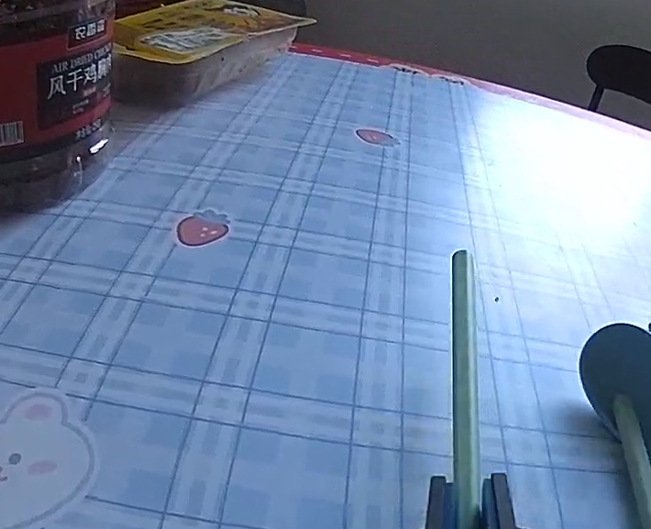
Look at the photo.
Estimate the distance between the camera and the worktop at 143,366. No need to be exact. Roughly 186 millimetres
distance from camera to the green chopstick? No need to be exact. Roughly 145 millimetres
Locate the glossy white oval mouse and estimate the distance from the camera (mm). Not in frame
